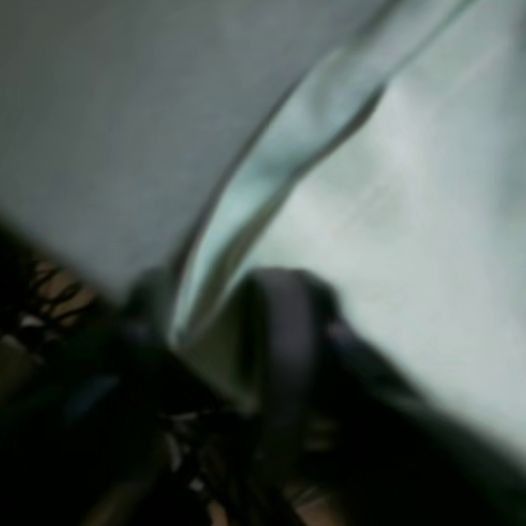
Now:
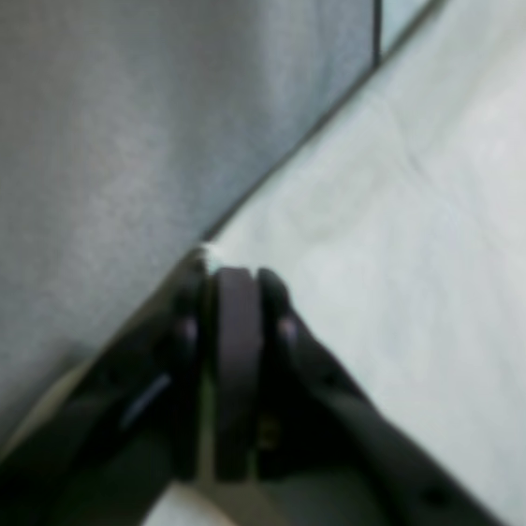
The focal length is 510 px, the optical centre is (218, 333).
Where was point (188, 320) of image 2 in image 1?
on the gripper
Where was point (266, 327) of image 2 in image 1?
on the gripper
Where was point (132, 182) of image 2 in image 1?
out of view
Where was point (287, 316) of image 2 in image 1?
on the gripper
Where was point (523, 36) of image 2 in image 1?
out of view
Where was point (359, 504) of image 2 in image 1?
on the gripper
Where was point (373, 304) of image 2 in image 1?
out of view
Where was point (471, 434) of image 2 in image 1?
out of view
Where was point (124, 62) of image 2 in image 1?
out of view
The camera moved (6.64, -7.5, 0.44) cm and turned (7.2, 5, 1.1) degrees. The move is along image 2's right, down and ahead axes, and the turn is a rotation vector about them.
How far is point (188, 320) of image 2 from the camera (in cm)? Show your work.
In image 1: it moves with the camera, so can't triangulate
Depth ≈ 9.9 cm
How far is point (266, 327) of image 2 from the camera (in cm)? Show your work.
In image 1: it moves with the camera, so can't triangulate
Depth ≈ 10.1 cm
